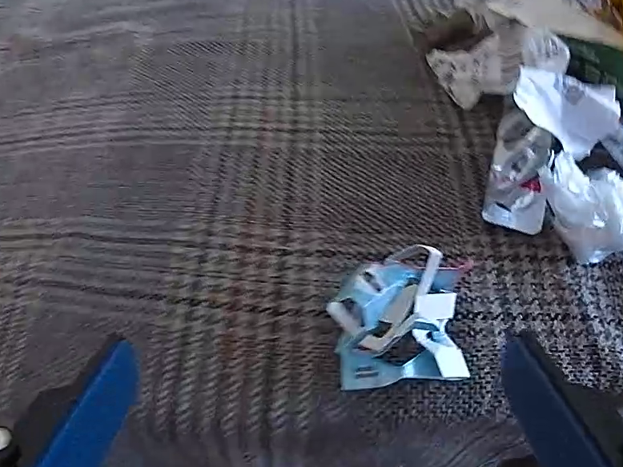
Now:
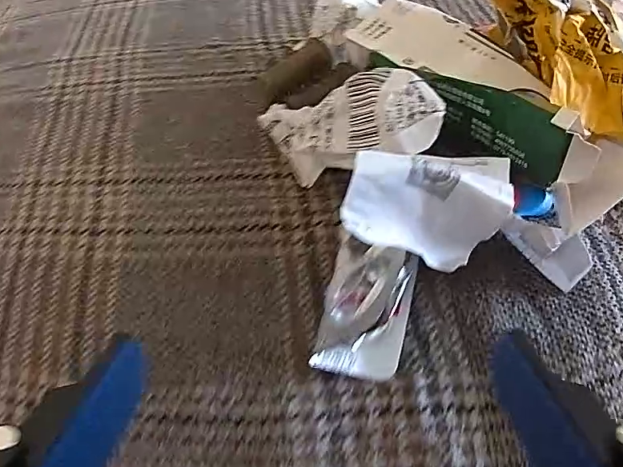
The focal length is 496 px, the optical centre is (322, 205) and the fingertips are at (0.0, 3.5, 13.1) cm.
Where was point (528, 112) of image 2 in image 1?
out of view
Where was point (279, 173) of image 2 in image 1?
[441, 100]
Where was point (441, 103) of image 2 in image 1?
[567, 49]
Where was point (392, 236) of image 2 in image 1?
[544, 122]
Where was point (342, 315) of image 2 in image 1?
[505, 184]
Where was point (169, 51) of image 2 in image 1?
[334, 13]
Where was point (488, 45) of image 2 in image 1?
[594, 18]
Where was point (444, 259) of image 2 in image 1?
[575, 150]
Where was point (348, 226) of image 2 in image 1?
[516, 113]
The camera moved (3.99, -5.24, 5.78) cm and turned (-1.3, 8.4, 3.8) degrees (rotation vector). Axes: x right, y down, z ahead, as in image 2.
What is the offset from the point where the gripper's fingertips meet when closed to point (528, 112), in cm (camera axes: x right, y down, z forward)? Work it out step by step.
In image 1: out of view, so can't triangulate
Estimated depth ≈ 15.9 cm
Right of the camera ≈ 7.1 cm
Down from the camera ≈ -3.2 cm
Offset = (right, down, depth) − fingertips = (7.1, -3.2, 15.9) − (0.0, 3.5, 13.1) = (7.1, -6.7, 2.8) cm
Between the fingers? no
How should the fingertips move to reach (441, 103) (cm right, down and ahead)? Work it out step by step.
In image 1: (567, 49)
Lens distortion: too large to triangulate
Estimated depth ≈ 16.7 cm
Right of the camera ≈ 4.1 cm
Down from the camera ≈ -3.6 cm
Offset = (right, down, depth) − fingertips = (4.1, -3.6, 16.7) − (0.0, 3.5, 13.1) = (4.1, -7.1, 3.6) cm
Between the fingers? no
